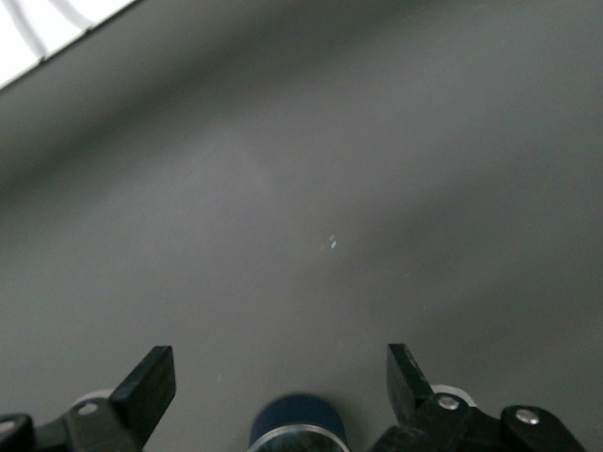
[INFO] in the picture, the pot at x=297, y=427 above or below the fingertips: below
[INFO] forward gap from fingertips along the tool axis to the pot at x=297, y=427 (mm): 341
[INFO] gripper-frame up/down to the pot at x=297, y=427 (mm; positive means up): -255
